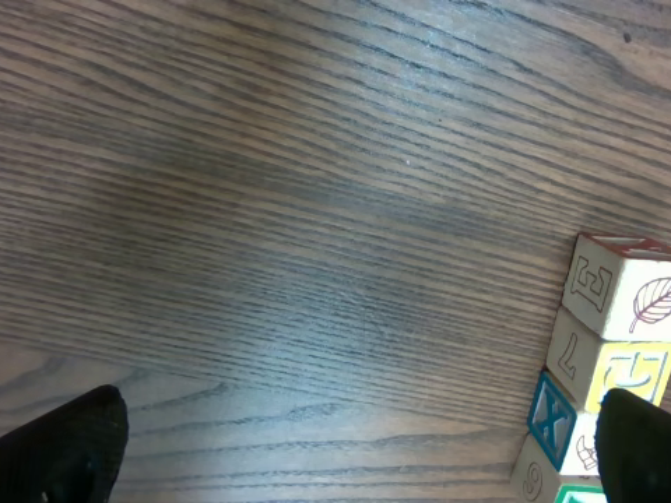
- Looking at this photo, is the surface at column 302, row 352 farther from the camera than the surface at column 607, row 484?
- Yes
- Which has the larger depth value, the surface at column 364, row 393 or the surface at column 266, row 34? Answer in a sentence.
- Between the surface at column 364, row 393 and the surface at column 266, row 34, the one lying at greater depth is the surface at column 364, row 393.
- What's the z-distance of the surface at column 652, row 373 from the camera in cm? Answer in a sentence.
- The distance between the camera and the surface at column 652, row 373 comes out to 15.9 centimeters.
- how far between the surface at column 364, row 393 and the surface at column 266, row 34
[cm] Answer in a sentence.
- Going straight from the surface at column 364, row 393 to the surface at column 266, row 34 covers 14.1 centimeters.
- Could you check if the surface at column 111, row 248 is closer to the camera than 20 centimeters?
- Yes
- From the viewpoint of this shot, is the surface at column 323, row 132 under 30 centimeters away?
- Yes
